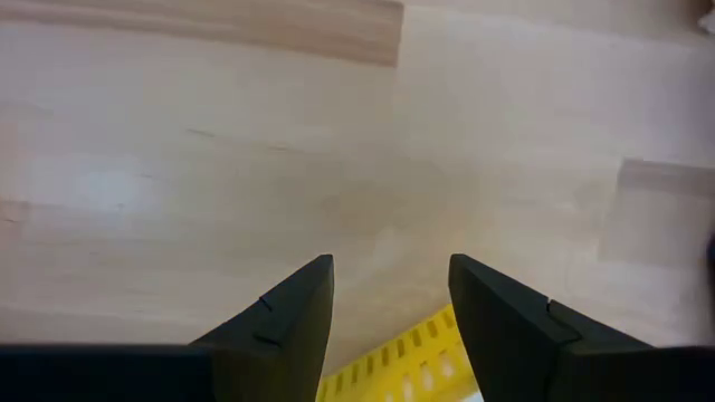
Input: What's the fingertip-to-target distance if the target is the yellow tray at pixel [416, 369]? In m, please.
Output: Approximately 0.051m.
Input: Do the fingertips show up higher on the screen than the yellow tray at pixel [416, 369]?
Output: Yes.
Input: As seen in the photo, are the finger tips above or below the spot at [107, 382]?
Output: Above.
